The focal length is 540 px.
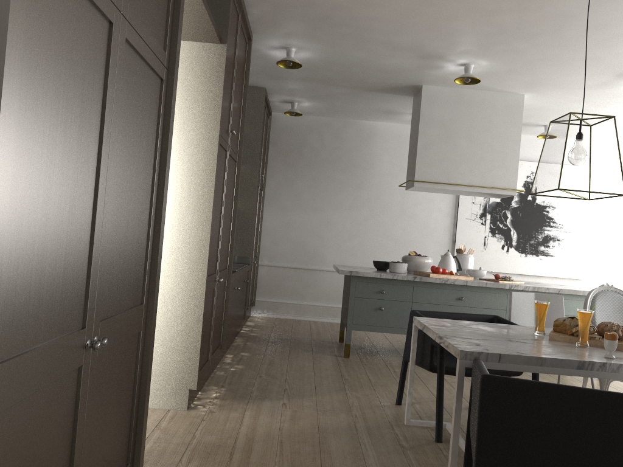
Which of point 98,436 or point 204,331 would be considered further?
point 204,331

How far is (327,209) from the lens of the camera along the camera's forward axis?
20.6 feet

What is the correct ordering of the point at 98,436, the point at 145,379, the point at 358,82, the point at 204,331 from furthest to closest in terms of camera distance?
the point at 358,82 > the point at 204,331 > the point at 145,379 > the point at 98,436

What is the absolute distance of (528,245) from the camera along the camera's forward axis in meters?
6.28

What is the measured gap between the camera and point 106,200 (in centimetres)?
138

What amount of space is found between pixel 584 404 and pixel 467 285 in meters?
2.91

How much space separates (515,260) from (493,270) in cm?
28

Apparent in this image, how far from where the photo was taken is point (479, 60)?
399 centimetres

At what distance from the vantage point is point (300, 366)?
3984 mm

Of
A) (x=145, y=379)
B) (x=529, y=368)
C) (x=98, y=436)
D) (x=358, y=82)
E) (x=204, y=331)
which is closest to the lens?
(x=98, y=436)

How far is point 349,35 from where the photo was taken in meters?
3.73

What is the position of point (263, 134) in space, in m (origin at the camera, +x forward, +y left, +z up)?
(5.71, 0.51, 1.05)

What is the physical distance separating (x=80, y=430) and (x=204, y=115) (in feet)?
6.11

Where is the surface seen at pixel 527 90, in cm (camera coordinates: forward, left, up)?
(462, -185, 122)

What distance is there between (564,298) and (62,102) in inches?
170

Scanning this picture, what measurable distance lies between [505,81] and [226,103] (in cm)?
249

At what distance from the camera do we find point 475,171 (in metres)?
4.72

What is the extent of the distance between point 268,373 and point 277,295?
255cm

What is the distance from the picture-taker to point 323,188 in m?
6.29

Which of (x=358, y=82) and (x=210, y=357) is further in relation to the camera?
(x=358, y=82)

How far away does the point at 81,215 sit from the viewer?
4.12 ft

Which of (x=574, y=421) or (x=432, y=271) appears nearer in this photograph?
(x=574, y=421)

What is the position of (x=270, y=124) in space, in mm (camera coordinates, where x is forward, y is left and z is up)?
(6235, 475, 1262)
